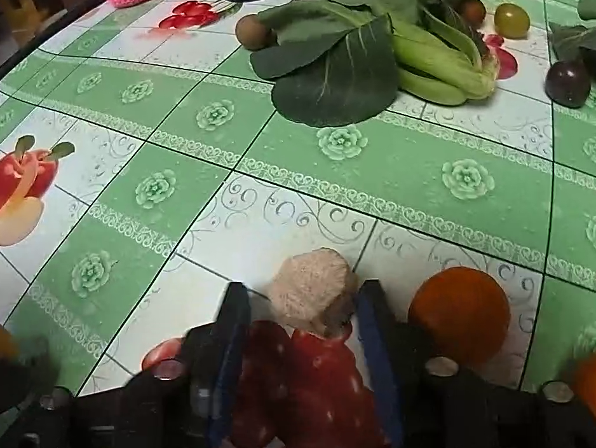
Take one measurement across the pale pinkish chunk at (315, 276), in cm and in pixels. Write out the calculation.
True size ≈ 2.7 cm
Endpoints: (301, 330), (324, 247)
Size in pixels = √((324 − 301)² + (330 − 247)²) = 86 px
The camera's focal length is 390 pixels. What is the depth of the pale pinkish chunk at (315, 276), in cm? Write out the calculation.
Distance from the camera = focal length × true size / size in pixels = 390 × 2.7 / 86 = 12.2 cm
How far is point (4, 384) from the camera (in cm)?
9.4
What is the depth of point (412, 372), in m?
0.077
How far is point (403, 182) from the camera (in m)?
0.156
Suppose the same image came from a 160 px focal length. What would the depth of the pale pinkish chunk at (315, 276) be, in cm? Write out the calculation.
Distance from the camera = focal length × true size / size in pixels = 160 × 2.7 / 86 = 5.0 cm
